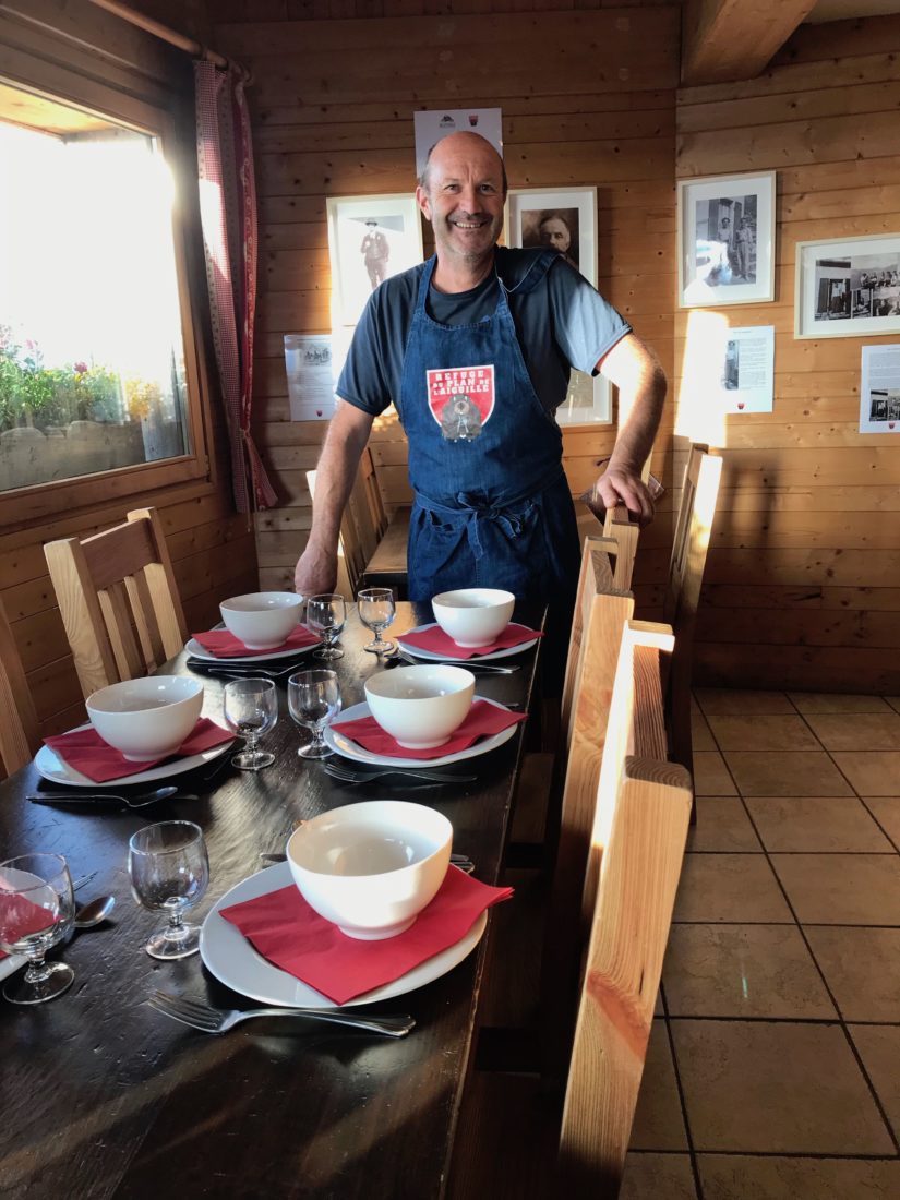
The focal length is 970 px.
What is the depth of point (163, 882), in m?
0.932
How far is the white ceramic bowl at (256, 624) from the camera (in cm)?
186.6
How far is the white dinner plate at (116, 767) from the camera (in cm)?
133.1
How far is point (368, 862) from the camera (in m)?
0.956
